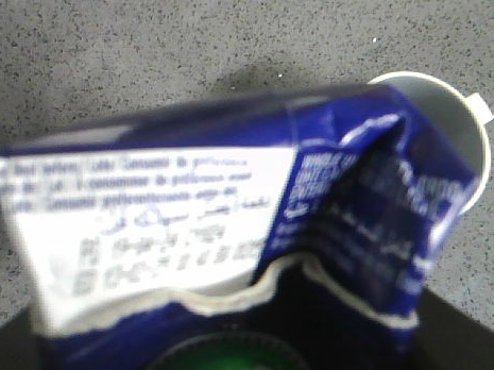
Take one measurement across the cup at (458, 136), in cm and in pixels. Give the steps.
Real size ≈ 7.1 cm
Endpoints: (413, 72), (488, 178)
Apparent size = √((488 - 413)² + (178 - 72)²) = 130 px
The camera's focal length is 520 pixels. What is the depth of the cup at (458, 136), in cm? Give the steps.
Depth = focal length · real size / apparent size = 520 · 7.1 / 130 = 28.4 cm
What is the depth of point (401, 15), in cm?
42.3
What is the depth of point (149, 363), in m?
0.074
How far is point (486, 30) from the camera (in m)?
0.426
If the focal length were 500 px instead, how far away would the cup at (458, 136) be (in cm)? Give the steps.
Depth = focal length · real size / apparent size = 500 · 7.1 / 130 = 27.3 cm
